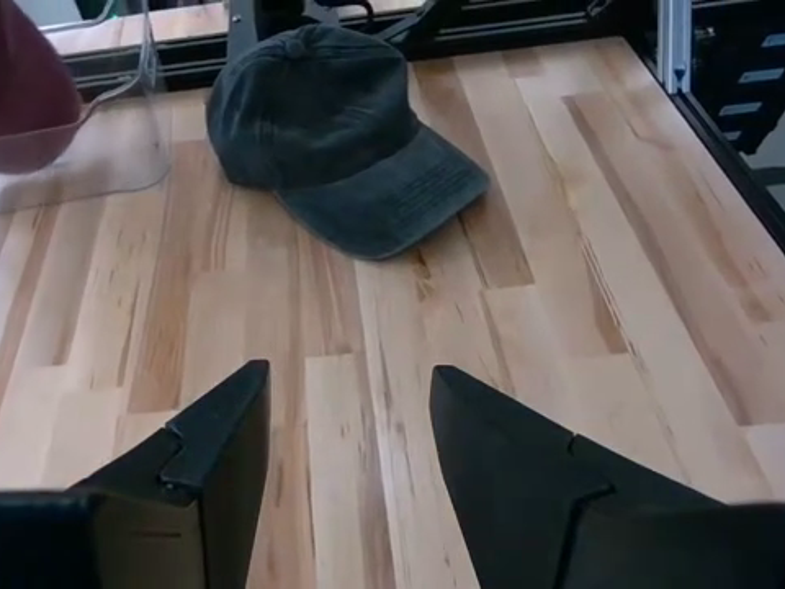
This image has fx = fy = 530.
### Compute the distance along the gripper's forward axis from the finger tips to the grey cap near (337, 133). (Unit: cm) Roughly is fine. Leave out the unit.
36

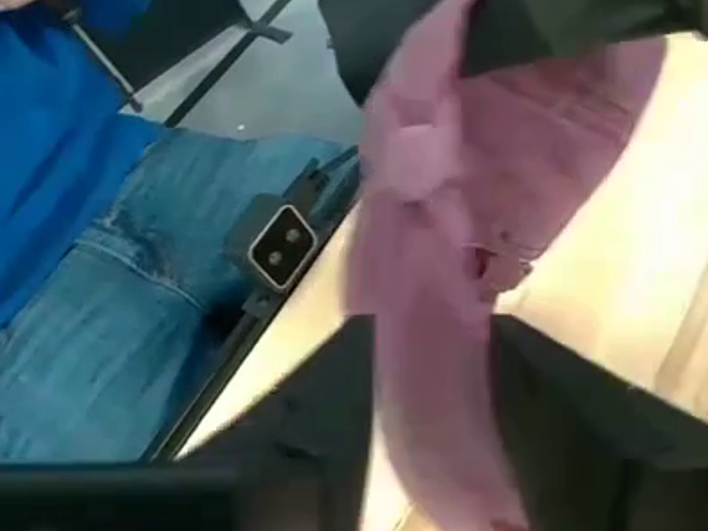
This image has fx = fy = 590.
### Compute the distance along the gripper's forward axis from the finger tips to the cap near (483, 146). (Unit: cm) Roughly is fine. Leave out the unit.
8

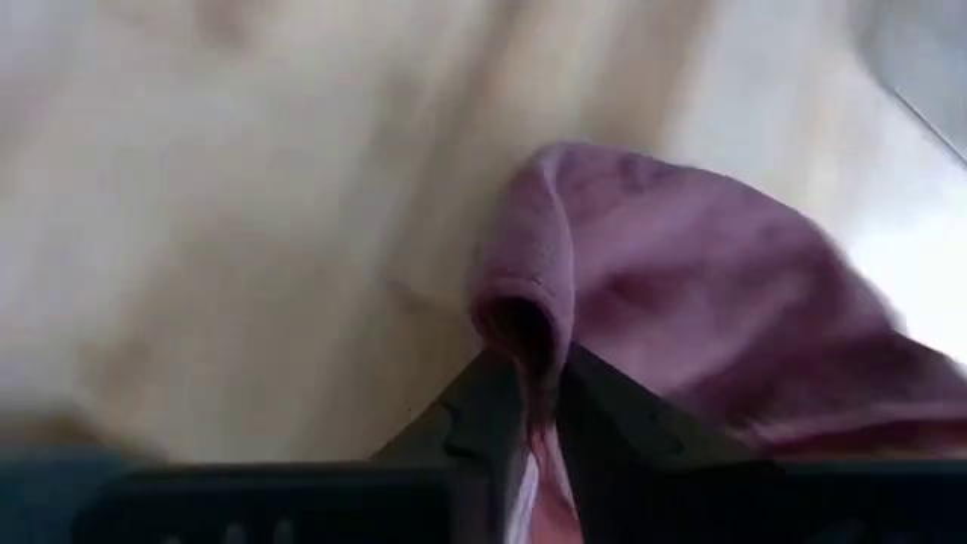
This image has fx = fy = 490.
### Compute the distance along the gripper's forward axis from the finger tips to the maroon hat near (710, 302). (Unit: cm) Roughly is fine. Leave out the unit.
7

